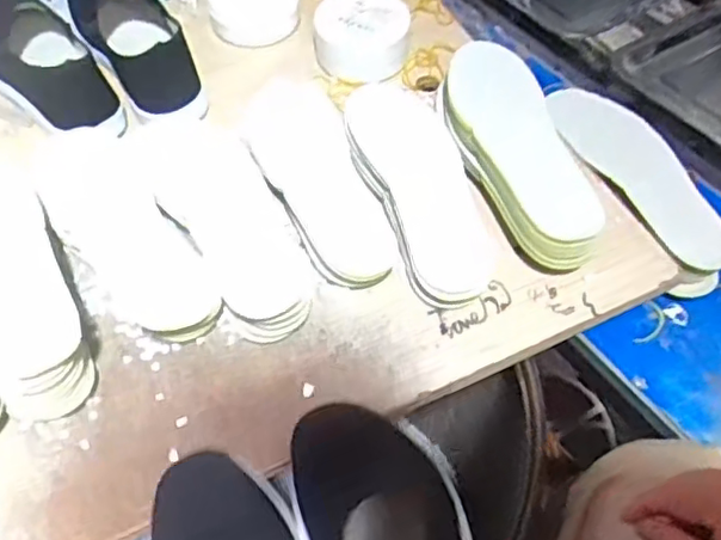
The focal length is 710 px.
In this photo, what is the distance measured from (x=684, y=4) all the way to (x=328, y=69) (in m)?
0.513

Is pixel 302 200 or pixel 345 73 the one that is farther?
pixel 345 73

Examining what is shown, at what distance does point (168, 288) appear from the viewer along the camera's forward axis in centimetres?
59.9

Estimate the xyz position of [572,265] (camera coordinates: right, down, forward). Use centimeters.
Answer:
(18.9, -0.4, 63.6)

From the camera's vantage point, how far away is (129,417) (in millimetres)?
564

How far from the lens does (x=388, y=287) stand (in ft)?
2.071

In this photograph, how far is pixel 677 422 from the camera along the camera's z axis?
0.615 meters

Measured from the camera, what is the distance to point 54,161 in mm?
653

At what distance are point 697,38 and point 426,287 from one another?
0.599 metres

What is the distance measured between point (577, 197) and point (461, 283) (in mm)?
130

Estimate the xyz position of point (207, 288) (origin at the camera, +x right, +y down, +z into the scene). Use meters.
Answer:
(-0.126, 0.015, 0.587)

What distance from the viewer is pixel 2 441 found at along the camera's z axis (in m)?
0.551

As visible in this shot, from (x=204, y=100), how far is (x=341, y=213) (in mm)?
222

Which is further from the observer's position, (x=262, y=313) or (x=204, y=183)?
(x=204, y=183)

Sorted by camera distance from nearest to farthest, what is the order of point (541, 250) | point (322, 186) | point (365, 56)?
point (541, 250), point (322, 186), point (365, 56)

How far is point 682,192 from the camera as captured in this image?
2.432ft

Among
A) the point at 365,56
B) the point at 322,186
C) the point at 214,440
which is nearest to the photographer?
the point at 214,440

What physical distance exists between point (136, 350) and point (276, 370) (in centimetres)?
11.8

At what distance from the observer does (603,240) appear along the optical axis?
0.639m

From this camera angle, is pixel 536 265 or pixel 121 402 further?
pixel 536 265

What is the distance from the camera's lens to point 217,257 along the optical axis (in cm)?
60.1

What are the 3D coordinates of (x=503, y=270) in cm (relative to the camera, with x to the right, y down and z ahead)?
(12.8, 0.1, 64.2)

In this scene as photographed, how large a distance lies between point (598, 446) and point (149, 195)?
0.834 metres
